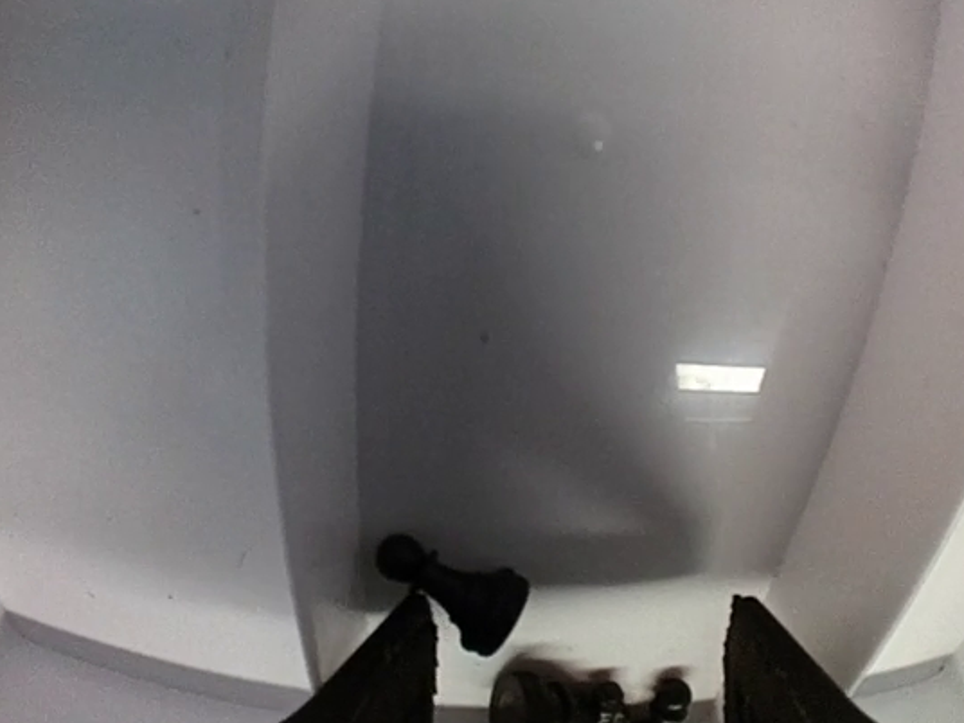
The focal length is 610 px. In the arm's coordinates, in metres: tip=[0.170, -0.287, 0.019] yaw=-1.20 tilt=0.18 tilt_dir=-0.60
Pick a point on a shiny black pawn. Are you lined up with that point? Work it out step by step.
Shiny black pawn: at (484, 603)
Spot straight below the gripper: (574, 593)
Gap right in the image ≈ -0.016 m
Gap up in the image ≈ 0.003 m
Image right, in the arm's axes = (cos(yaw), sin(yaw)) = (cos(-1.20), sin(-1.20)) = (0.362, -0.932)
Image up, in the arm's axes = (-sin(yaw), cos(yaw)) = (0.932, 0.362)
Move = gap right × image right + gap up × image up = -0.016 × (0.362, -0.932) + 0.003 × (0.932, 0.362) = (-0.003, 0.016) m
Target = tip + move = (0.170, -0.287) + (-0.003, 0.016) = (0.167, -0.271) m
Length of the move = √((-0.003)² + 0.016²) = 0.016 m
Lined up (within 0.02 m)? 0.016 < 0.02, so yes
